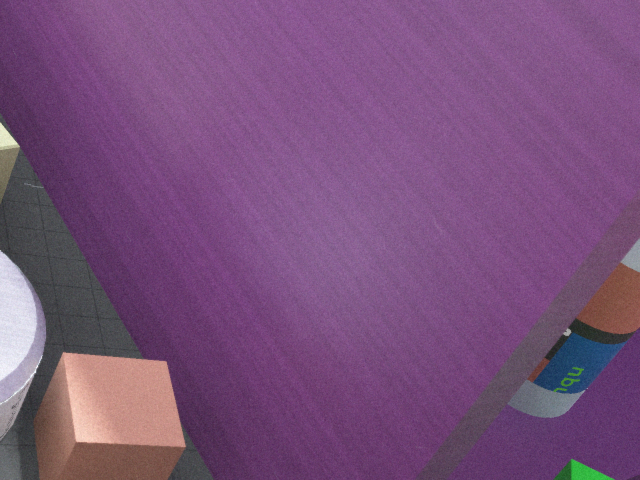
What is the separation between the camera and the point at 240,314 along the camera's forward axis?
0.36 m

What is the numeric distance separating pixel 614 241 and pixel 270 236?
117 mm

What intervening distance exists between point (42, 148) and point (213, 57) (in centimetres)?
11.9

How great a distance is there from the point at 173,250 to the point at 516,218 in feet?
0.48

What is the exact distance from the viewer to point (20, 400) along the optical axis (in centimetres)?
34.1

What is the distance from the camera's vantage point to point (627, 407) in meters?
0.48

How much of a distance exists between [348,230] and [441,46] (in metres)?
0.06

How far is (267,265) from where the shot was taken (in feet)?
1.14

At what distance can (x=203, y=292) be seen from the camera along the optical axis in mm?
373

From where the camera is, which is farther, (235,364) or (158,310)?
(158,310)

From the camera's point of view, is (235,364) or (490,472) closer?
(235,364)

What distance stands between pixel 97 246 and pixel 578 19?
22.4 centimetres

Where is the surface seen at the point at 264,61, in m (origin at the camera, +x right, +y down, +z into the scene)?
(-0.017, -0.053, 0.339)

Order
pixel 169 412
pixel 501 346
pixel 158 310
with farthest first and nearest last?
pixel 158 310
pixel 169 412
pixel 501 346

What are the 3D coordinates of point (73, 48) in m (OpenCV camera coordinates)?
(-0.092, -0.071, 0.423)

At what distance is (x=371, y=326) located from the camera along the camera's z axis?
0.31 meters

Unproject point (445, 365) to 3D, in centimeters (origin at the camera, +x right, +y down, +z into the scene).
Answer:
(3.2, 3.2, 29.4)

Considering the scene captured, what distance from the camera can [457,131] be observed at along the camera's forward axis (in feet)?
0.93

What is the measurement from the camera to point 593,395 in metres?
0.47

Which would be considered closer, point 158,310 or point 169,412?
point 169,412

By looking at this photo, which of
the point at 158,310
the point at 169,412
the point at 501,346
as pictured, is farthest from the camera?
the point at 158,310

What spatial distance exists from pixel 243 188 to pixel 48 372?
9.5 cm

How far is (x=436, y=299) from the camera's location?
0.965 ft
